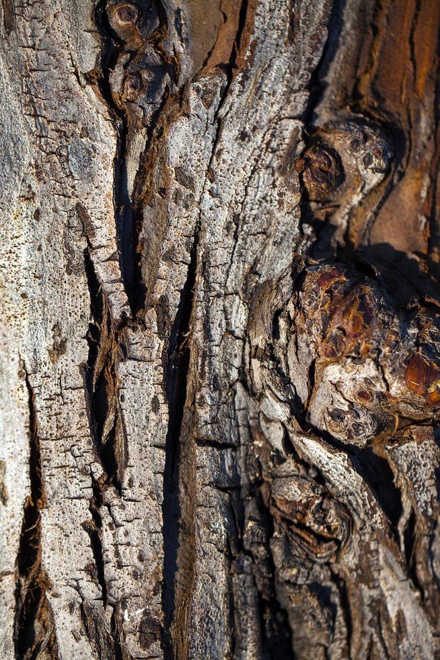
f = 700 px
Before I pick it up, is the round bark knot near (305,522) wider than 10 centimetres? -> no
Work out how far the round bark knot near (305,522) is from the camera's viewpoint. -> The round bark knot near (305,522) sits about 341 millimetres away.
